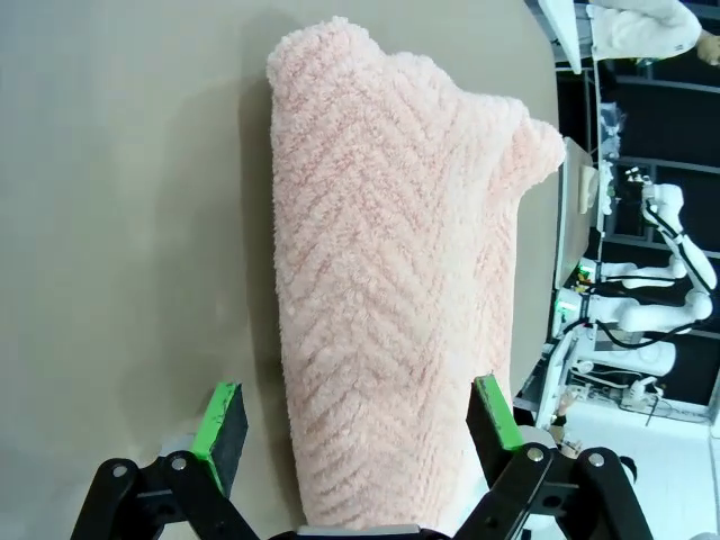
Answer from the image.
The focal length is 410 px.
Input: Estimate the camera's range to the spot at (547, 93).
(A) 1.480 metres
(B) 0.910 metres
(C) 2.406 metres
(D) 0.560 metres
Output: (D) 0.560 metres
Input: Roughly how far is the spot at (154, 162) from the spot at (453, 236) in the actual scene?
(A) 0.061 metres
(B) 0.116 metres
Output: (B) 0.116 metres
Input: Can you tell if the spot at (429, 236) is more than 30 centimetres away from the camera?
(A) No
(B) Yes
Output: (A) No
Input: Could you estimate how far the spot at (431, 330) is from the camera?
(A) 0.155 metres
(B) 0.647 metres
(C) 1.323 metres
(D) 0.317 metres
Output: (A) 0.155 metres
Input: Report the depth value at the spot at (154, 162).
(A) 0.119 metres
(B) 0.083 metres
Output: (A) 0.119 metres
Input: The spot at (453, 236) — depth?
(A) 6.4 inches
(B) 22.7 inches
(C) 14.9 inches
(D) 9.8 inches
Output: (A) 6.4 inches
